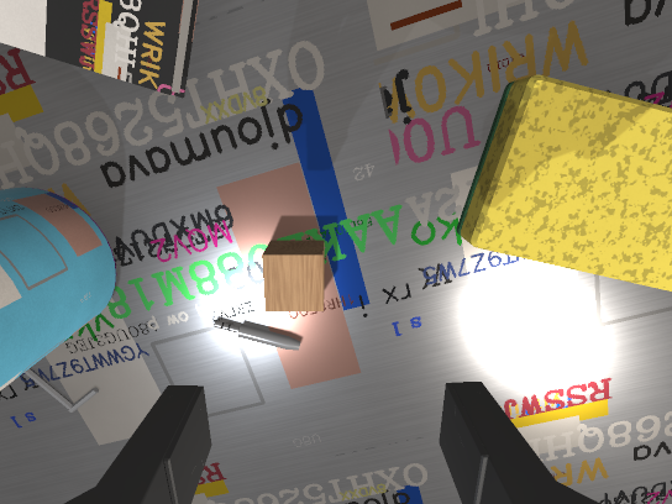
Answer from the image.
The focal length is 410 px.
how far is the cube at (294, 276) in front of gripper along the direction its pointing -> 0.091 m
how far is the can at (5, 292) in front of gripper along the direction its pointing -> 0.047 m
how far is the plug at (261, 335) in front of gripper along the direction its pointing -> 0.112 m
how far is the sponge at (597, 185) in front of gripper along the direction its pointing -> 0.090 m
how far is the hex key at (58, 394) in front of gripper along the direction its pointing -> 0.120 m
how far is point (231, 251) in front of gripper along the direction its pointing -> 0.119 m
